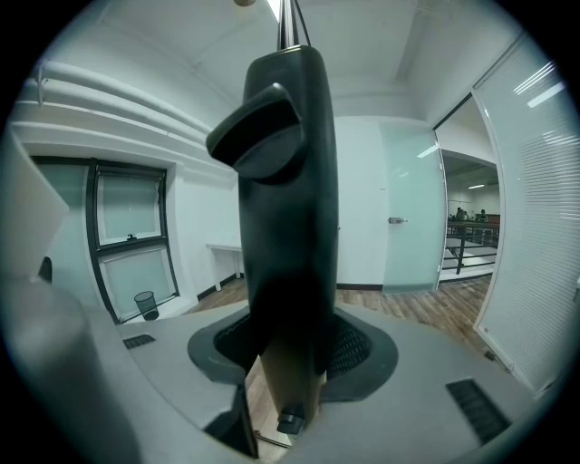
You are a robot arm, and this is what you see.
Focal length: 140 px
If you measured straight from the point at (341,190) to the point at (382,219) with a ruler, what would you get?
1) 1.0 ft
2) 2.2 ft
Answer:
2)
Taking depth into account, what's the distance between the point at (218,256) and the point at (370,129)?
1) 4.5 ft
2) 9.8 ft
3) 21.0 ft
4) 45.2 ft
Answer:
2)
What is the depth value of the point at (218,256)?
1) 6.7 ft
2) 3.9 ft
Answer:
1)
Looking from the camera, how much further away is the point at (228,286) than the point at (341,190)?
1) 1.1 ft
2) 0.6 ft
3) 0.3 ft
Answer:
1)
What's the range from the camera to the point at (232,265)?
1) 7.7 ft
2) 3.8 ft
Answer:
1)
